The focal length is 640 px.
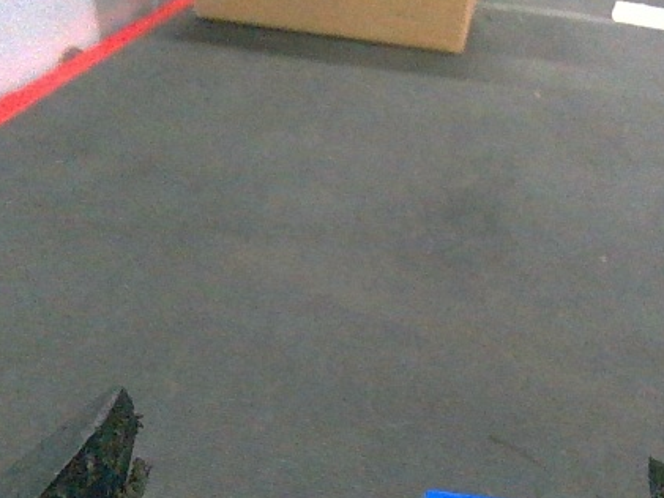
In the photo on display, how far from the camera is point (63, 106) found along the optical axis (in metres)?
0.787

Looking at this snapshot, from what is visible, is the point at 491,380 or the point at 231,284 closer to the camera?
the point at 491,380

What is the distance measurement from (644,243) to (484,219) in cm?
15.2

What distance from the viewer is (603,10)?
4.470ft

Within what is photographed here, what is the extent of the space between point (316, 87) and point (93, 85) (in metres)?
0.290

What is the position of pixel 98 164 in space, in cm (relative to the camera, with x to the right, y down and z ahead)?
(-24.1, -8.7, 67.1)

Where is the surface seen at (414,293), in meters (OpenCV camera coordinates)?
(0.066, 0.037, 0.514)

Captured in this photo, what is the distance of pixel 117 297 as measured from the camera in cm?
49.4

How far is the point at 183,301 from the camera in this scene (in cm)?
49.3

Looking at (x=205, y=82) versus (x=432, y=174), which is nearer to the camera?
(x=432, y=174)

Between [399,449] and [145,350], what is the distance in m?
0.189

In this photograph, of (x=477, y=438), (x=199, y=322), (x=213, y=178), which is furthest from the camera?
(x=213, y=178)

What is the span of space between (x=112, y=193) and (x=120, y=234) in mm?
75

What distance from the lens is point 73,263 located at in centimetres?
52.6

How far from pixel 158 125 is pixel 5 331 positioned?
1.195ft

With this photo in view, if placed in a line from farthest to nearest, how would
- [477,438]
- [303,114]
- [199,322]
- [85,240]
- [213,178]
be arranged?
[303,114]
[213,178]
[85,240]
[199,322]
[477,438]

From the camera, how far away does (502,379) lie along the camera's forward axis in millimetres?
437

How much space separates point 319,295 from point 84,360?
0.177 meters

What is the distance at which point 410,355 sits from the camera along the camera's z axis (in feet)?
1.488

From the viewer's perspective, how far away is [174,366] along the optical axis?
43.6 centimetres

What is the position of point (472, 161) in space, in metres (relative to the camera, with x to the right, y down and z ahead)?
(0.158, -0.098, 0.718)

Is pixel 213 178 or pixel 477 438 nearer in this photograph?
pixel 477 438

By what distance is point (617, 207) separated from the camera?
2.144ft
